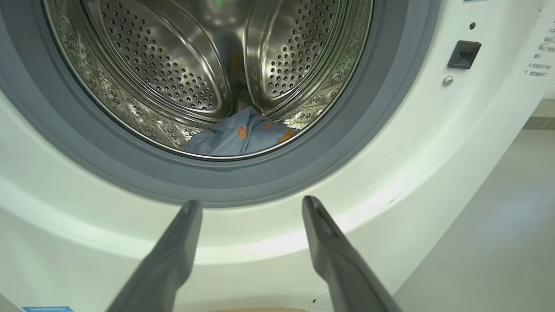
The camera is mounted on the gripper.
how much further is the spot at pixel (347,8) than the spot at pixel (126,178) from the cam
21.4 cm.
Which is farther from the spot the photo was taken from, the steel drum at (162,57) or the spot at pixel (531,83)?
The steel drum at (162,57).
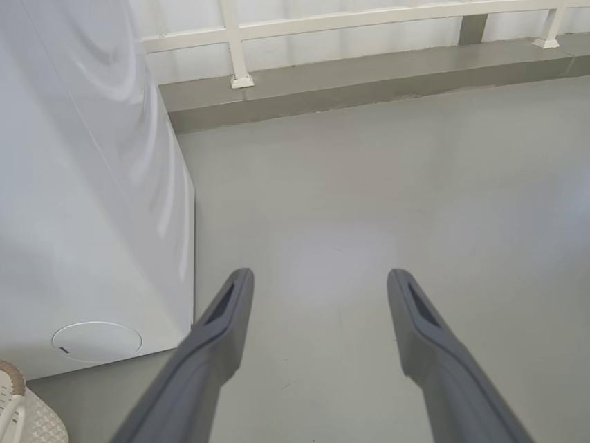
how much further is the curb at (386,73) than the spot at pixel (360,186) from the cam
28.7 cm.
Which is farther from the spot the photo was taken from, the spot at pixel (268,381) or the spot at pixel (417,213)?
The spot at pixel (417,213).
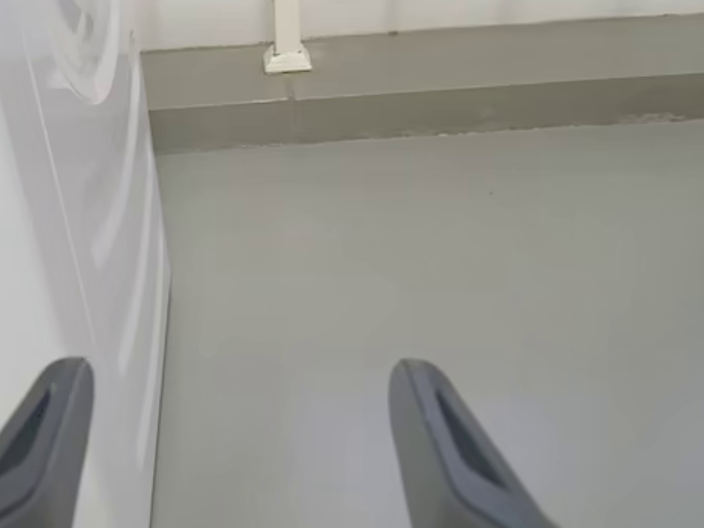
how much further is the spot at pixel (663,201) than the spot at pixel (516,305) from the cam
16.3 cm.
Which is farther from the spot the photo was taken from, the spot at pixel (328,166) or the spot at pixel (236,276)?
The spot at pixel (328,166).
